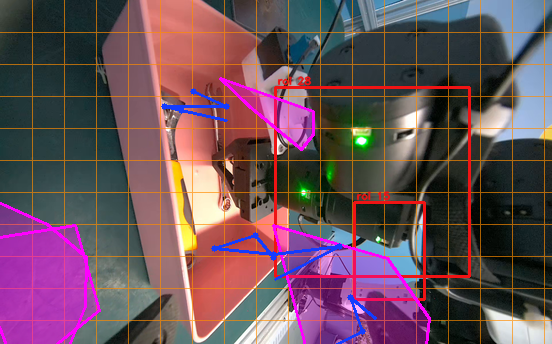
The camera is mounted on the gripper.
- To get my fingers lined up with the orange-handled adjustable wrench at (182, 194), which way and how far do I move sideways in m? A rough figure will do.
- Compared with the fingertips, the orange-handled adjustable wrench at (182, 194) sits off to the side by 0.09 meters left.
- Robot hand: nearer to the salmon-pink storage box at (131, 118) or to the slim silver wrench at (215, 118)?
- Comparing distances from the fingertips to the salmon-pink storage box at (131, 118) and to the slim silver wrench at (215, 118), the shorter one belongs to the salmon-pink storage box.
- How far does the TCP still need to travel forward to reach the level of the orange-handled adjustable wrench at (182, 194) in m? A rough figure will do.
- The approach-axis offset between the TCP and the orange-handled adjustable wrench at (182, 194) is 0.11 meters.
